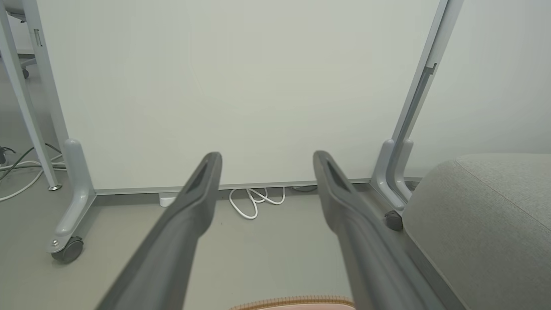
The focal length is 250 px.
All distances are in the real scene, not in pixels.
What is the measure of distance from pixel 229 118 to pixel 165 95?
17.2 centimetres

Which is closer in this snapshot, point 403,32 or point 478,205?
point 478,205

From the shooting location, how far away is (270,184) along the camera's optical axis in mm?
840

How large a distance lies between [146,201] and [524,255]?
0.931 m

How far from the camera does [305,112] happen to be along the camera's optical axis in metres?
0.725

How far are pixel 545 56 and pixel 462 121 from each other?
334mm

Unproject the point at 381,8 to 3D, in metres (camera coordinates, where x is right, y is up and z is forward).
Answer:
(0.278, 0.382, 0.613)

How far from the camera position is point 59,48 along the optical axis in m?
0.518

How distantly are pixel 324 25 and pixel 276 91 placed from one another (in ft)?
0.686

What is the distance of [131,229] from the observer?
0.710 metres

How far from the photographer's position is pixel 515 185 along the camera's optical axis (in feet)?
1.488

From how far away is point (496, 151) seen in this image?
96.9 cm

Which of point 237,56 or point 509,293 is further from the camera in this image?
point 237,56

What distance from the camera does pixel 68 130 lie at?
0.617 m

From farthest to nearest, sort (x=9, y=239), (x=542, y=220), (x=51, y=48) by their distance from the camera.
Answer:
(x=9, y=239) → (x=51, y=48) → (x=542, y=220)

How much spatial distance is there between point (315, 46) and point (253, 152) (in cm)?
35.1

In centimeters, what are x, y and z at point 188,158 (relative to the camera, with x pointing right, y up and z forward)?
(-25.6, -1.0, 72.7)

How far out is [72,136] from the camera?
627mm

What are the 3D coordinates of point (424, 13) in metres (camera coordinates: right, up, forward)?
(0.410, 0.388, 0.641)

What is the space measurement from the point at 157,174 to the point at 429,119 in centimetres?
90.9

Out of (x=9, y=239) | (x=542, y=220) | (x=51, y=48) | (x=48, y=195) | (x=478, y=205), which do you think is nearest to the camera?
(x=542, y=220)

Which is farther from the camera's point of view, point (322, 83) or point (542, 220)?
point (322, 83)

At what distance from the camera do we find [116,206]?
0.780 m
